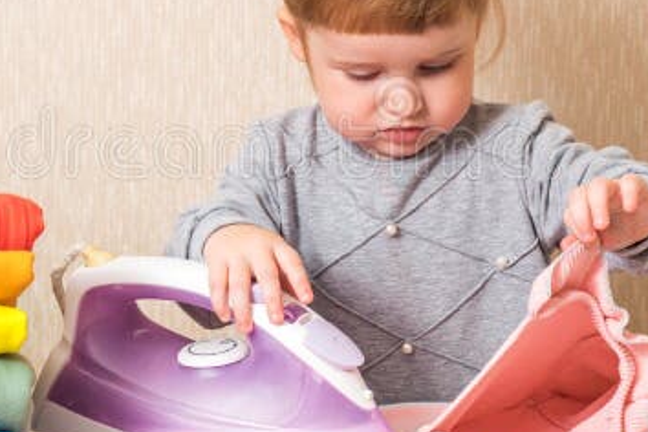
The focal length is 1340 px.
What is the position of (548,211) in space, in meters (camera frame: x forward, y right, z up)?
(1.21, 0.20, 0.00)

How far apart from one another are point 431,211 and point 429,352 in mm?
126

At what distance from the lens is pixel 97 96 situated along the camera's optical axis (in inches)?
55.0

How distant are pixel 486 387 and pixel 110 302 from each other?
11.7 inches

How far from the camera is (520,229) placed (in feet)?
3.98

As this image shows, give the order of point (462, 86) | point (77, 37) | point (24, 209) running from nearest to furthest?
point (24, 209), point (462, 86), point (77, 37)

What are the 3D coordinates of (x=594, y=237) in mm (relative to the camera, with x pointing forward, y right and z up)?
(958, 191, -14)

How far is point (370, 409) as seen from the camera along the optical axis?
0.99 metres

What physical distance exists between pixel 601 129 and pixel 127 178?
0.53m

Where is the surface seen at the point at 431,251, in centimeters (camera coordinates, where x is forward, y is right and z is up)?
(121, 10, -3)

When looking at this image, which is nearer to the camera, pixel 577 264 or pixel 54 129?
pixel 577 264

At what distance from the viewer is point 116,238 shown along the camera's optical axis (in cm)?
146

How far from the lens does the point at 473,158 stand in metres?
1.22

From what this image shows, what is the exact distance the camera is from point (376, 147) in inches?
48.0

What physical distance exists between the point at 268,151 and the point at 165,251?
14 centimetres

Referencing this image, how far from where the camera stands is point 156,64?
1.40m

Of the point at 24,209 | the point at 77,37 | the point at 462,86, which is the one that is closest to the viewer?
the point at 24,209

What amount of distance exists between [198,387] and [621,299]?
69cm

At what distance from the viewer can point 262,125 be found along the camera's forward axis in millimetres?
1260

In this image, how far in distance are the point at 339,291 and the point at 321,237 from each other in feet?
0.17

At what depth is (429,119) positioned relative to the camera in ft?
3.79
